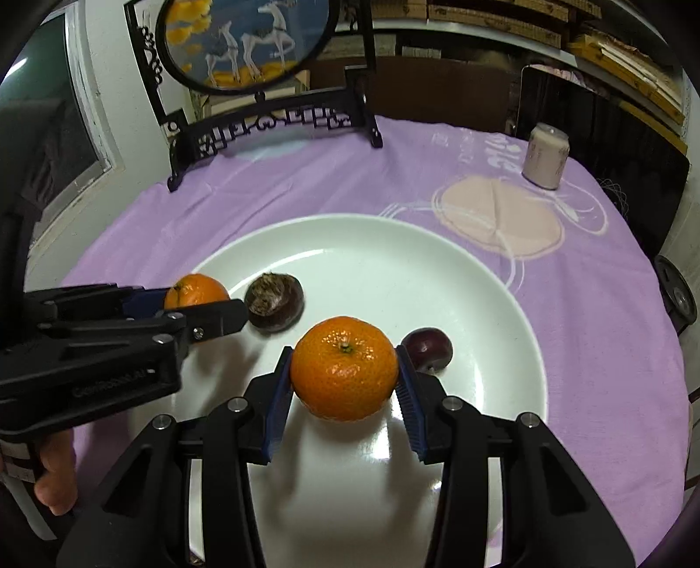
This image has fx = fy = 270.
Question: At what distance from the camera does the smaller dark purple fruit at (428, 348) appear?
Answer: About 138 mm.

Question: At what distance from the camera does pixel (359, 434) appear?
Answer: About 134 mm.

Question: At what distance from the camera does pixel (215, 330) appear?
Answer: About 121 mm.

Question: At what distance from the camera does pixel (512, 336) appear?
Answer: About 141 mm.

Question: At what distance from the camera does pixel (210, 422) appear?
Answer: About 65 mm.

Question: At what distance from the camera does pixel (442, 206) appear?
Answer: About 272 mm.

